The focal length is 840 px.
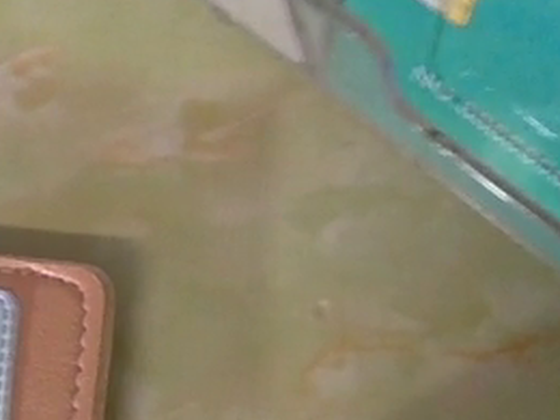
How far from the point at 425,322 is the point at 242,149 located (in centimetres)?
3.7

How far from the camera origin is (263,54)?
12.5 cm

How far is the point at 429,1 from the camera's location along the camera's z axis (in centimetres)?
9.4

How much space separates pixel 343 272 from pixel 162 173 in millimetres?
32

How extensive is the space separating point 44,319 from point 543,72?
0.079 meters

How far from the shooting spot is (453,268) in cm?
11.5

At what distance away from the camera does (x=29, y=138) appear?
135 mm

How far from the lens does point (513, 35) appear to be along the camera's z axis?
8.8 cm

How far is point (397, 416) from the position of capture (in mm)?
115

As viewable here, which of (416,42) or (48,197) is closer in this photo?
(416,42)

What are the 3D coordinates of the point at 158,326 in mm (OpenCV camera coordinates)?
(-18, 18, 126)

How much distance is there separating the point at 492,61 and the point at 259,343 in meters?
0.053

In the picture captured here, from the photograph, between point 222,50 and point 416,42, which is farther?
point 222,50

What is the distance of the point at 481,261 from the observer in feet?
0.374

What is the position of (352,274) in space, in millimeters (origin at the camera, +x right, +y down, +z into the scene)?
(10, 9, 119)

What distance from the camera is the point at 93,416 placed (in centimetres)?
12.2

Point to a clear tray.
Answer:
(541, 220)
